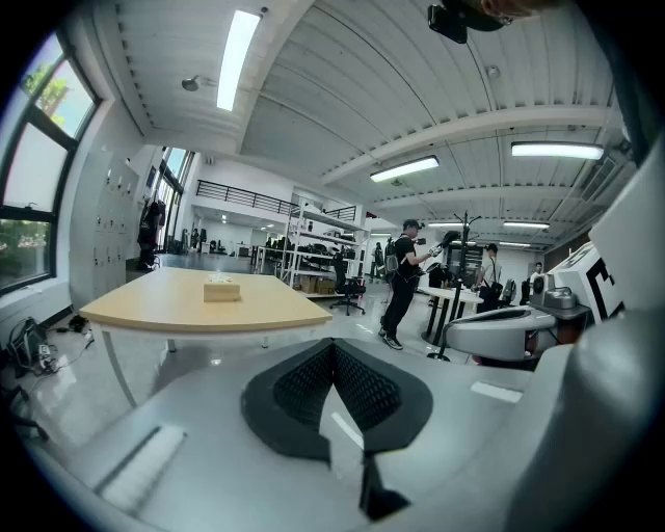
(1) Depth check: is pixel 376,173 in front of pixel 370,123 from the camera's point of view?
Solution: No
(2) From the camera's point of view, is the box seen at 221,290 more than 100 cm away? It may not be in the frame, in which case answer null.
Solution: No
